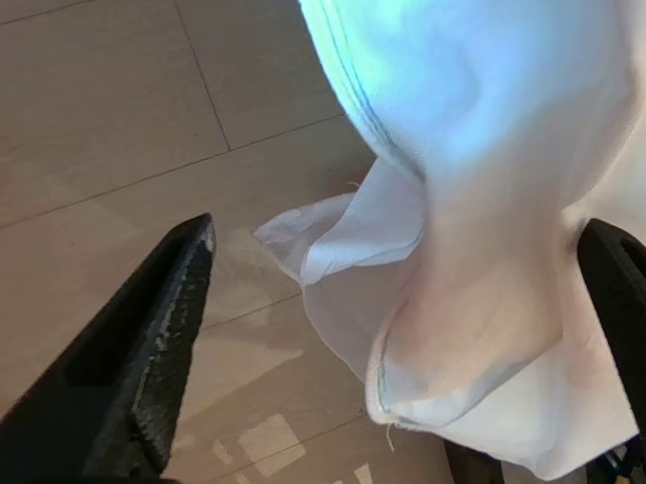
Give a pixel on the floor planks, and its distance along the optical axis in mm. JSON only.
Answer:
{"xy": [6, 120], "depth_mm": 627}

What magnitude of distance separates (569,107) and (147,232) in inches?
25.07

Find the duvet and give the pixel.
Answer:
(480, 317)

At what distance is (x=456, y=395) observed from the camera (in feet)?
0.575

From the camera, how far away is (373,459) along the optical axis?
80.9 centimetres

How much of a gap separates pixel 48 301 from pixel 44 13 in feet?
1.102

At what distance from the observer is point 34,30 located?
621mm

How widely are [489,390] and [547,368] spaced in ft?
0.065

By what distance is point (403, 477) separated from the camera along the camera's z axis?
828mm

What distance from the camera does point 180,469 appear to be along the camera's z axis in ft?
2.448

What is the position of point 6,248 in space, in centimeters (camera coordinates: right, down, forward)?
(-37.2, 0.9, 64.3)

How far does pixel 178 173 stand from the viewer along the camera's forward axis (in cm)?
68.2

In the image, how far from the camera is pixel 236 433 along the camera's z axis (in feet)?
2.484

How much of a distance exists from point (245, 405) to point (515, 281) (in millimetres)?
670

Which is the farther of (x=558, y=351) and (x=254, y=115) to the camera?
(x=254, y=115)

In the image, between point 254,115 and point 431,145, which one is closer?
point 431,145

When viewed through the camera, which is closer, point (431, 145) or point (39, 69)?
point (431, 145)

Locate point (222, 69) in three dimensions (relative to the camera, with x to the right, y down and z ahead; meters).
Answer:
(-0.123, -0.215, 0.676)

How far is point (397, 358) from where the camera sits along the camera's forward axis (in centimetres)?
16.5
